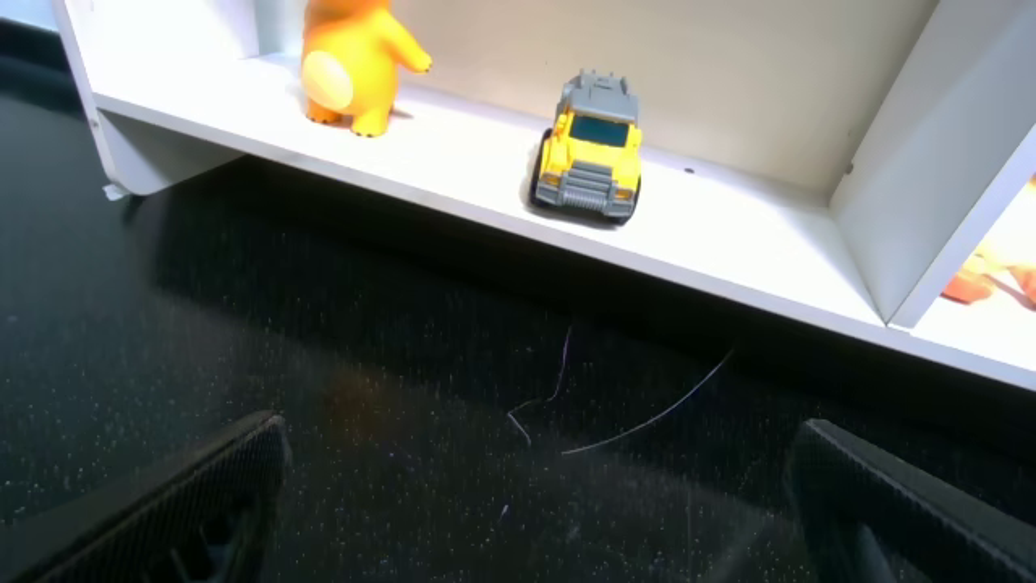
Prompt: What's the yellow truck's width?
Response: around 5.6 cm

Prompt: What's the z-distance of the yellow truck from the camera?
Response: around 28.7 cm

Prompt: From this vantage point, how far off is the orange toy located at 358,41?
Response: around 34.0 cm

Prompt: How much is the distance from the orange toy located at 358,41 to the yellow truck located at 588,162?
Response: around 17.7 cm

